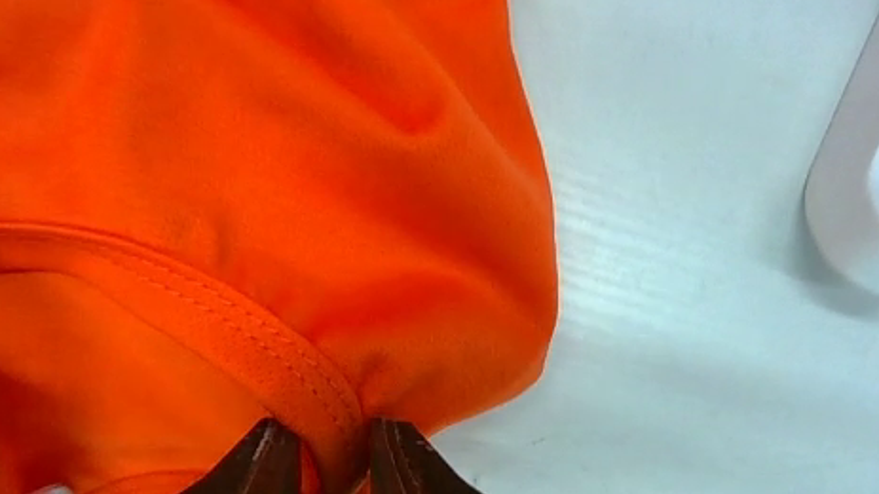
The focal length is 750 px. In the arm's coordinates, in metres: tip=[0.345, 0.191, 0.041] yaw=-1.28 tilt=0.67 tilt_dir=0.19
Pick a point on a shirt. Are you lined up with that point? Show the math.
Shirt: at (207, 107)
Spot straight below the gripper: (331, 423)
Error right in the picture ≈ -0.025 m
Error up in the picture ≈ 0.066 m
Picture right, in the arm's axes = (cos(yaw), sin(yaw)) = (cos(-1.28), sin(-1.28)) = (0.287, -0.958)
Picture up, in the arm's axes = (-sin(yaw), cos(yaw)) = (0.958, 0.287)
Move = error right × picture right + error up × picture up = -0.025 × (0.287, -0.958) + 0.066 × (0.958, 0.287) = (0.056, 0.043) m
New position = tip + move = (0.345, 0.191) + (0.056, 0.043) = (0.401, 0.234) m
Length of the move = √(0.056² + 0.043²) = 0.071 m
Lined up (within 0.02 m)? 0.071 ≥ 0.02, so no
